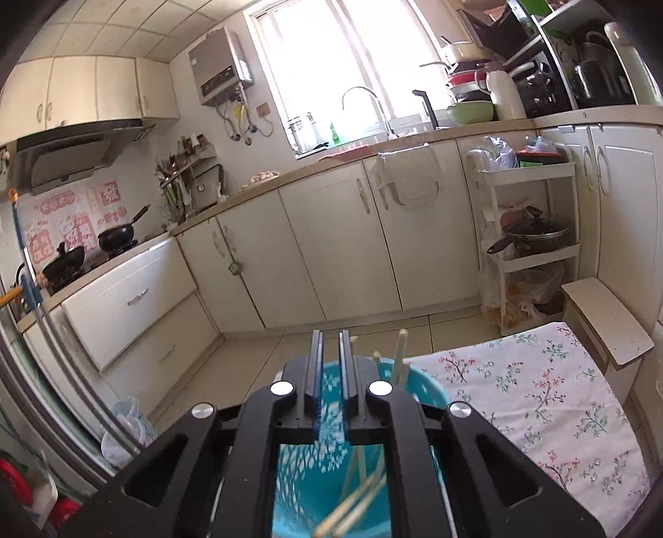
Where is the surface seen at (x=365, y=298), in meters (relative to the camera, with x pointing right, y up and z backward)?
(0.151, -0.094, -1.122)

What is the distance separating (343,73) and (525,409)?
1718 mm

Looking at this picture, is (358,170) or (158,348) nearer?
(358,170)

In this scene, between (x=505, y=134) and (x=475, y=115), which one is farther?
(x=475, y=115)

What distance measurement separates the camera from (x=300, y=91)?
1.28 m

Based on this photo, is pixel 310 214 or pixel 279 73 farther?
pixel 279 73

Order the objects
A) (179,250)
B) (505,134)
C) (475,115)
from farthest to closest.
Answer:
(179,250), (475,115), (505,134)

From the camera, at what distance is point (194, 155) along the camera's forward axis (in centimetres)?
143.0

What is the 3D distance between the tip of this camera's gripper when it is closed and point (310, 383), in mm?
43

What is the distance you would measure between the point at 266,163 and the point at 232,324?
3.350 feet

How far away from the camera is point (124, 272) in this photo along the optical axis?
87.8cm

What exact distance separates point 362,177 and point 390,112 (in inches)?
28.79

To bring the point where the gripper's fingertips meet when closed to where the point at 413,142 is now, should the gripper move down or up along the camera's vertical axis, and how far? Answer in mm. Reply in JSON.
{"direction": "up", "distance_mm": 522}

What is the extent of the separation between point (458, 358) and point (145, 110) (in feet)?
6.77

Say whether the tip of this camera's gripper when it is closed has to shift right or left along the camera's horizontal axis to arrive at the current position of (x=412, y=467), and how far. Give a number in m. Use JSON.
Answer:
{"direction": "right", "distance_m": 0.019}

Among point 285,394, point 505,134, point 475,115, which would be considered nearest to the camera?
point 285,394

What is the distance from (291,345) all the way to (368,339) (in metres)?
0.40

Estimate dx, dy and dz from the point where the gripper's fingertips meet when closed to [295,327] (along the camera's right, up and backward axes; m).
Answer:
(-0.187, -0.222, -1.169)

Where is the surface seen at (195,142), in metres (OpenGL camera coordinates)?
(-0.937, 0.931, -1.400)

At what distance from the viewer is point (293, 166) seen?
1460 millimetres

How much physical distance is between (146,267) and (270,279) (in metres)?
0.64

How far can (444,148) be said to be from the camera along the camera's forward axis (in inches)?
30.29

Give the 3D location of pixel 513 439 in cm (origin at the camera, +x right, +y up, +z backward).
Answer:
(19.1, -17.1, -17.4)

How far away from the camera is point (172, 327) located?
113.9cm

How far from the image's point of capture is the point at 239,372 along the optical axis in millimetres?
1160

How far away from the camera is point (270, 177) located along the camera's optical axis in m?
1.18

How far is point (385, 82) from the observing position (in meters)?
1.17
